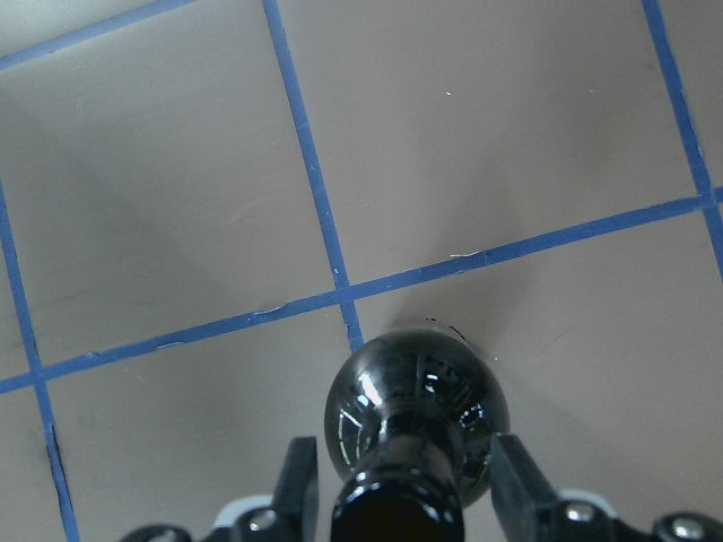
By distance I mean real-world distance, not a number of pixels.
Straight-line distance, pixel 28,85 to pixel 196,295: 21.1 centimetres.
Pixel 273,449 is at a depth of 36.6 centimetres.
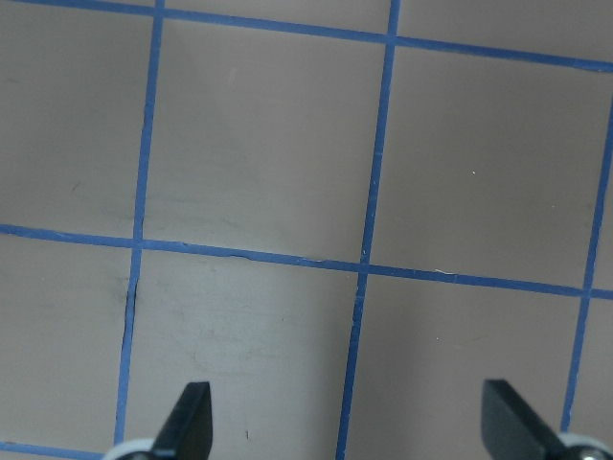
Straight-line distance, pixel 551,307 to pixel 406,173: 21.3 centimetres.
Pixel 220,328 is at a depth of 47.4 centimetres.
